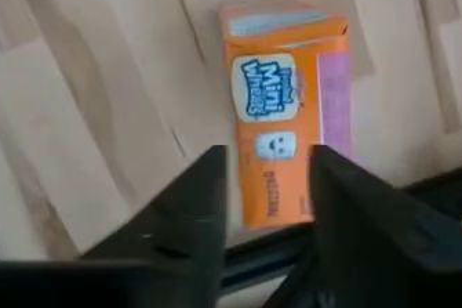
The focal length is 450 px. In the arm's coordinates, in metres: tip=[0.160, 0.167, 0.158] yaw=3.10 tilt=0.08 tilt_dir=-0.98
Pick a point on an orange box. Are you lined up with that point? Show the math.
Orange box: pixel (288, 68)
Where the gripper would land: (272, 108)
Gap right in the image ≈ 0.005 m
Gap up in the image ≈ 0.014 m
Image right, in the arm's axes = (cos(yaw), sin(yaw)) = (cos(3.10), sin(3.10)) = (-0.999, 0.042)
Image up, in the arm's axes = (-sin(yaw), cos(yaw)) = (-0.042, -0.999)
Move = gap right * image right + gap up * image up = 0.005 * (-0.999, 0.042) + 0.014 * (-0.042, -0.999) = (-0.006, -0.014) m
Goal = tip + move = (0.160, 0.167) + (-0.006, -0.014) = (0.154, 0.153) m
Distance to move = sqrt((-0.006)^2 + (-0.014)^2) = 0.015 m
Lined up (within 0.02 m)? 0.015 < 0.02, so yes
